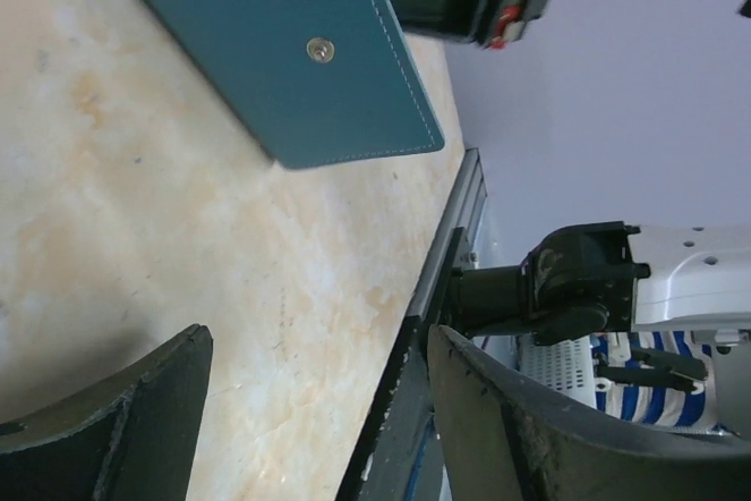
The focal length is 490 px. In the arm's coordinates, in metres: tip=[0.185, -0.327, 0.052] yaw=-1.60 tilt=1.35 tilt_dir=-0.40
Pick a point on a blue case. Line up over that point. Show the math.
Blue case: at (340, 110)
Going straight down, the gripper lands at: (205, 345)
Offset right in the image ≈ 0.011 m
Offset up in the image ≈ 0.083 m
Image right, in the arm's axes = (cos(yaw), sin(yaw)) = (cos(-1.60), sin(-1.60)) = (-0.029, -1.000)
Image up, in the arm's axes = (-sin(yaw), cos(yaw)) = (1.000, -0.029)
Move = offset right × image right + offset up × image up = 0.011 × (-0.029, -1.000) + 0.083 × (1.000, -0.029) = (0.083, -0.013) m
New position = tip + move = (0.185, -0.327) + (0.083, -0.013) = (0.268, -0.340) m
Length of the move = √(0.083² + (-0.013)²) = 0.084 m
Lined up before moving (within 0.02 m)? 0.084 ≥ 0.02, so no
